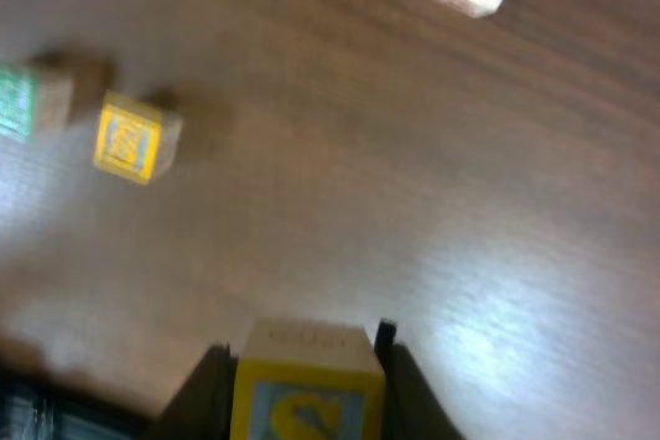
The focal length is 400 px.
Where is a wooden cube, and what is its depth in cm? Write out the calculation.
Pixel: (308, 386)
Endpoints: (235, 382), (384, 382)
Apparent span = 384 − 235 = 149 px
True span ≈ 2.9 cm
Distance = focal length × true span ÷ apparent span = 400 × 2.9 ÷ 149 = 7.8 cm
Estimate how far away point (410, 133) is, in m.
0.22
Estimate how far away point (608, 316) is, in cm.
25.1
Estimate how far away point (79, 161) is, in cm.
25.2
